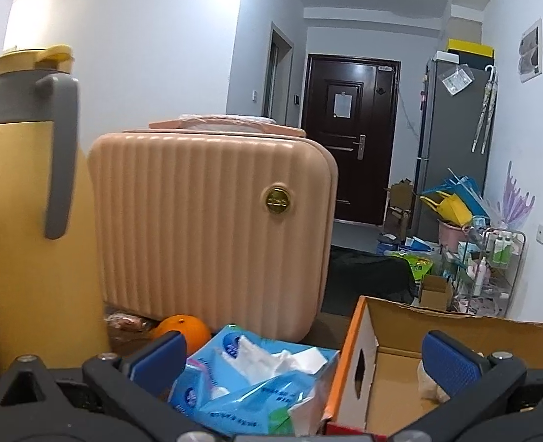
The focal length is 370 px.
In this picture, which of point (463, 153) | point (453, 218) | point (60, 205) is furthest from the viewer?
point (463, 153)

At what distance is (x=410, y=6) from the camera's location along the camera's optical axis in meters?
3.455

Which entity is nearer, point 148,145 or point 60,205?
point 60,205

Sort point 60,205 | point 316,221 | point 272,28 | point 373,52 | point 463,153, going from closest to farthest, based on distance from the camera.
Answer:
point 60,205
point 316,221
point 463,153
point 272,28
point 373,52

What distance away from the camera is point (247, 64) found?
2814 mm

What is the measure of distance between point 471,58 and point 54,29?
3.890 m

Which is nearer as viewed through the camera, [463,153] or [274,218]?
[274,218]

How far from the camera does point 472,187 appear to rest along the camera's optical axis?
7.618 feet

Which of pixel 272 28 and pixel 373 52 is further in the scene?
pixel 373 52

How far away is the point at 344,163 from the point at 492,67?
242.3 cm

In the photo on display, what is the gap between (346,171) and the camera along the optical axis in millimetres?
4621

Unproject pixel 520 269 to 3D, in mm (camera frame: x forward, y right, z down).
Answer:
(1649, 1332, 246)

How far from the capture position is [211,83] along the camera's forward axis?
2.564 meters

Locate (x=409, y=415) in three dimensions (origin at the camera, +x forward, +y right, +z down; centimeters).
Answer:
(30.4, 13.1, 18.7)

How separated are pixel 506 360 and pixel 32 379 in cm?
12.9

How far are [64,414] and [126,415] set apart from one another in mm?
14

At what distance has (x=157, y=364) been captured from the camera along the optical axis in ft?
0.371

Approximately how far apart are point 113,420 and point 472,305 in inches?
84.21

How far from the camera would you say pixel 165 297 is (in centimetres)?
42.2

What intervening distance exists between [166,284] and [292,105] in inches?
160.51

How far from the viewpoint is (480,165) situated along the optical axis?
256.2 cm

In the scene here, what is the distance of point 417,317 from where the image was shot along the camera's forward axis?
15.59 inches

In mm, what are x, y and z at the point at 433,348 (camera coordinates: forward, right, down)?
(121, 59, 47)
